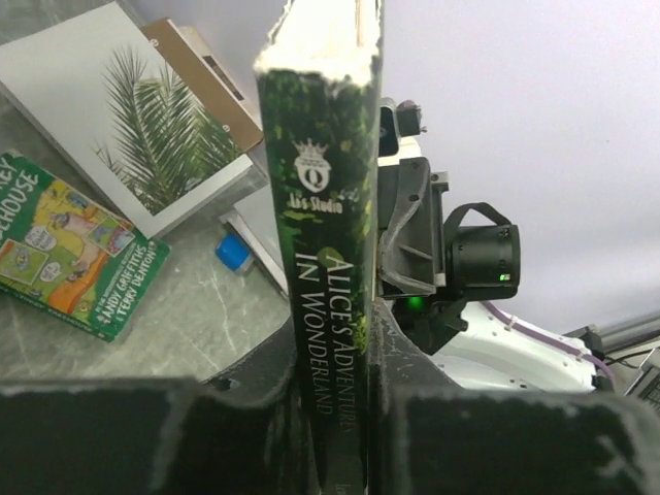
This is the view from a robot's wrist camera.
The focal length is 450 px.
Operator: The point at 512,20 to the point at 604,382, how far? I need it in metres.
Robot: 0.464 m
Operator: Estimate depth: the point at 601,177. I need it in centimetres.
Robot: 59.7 cm
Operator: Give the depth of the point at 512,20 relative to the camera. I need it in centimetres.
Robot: 56.5 cm
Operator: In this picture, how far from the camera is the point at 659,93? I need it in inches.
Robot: 20.6 in
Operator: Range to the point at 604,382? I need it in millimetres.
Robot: 459 mm
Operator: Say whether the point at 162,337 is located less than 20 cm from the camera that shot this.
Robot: no
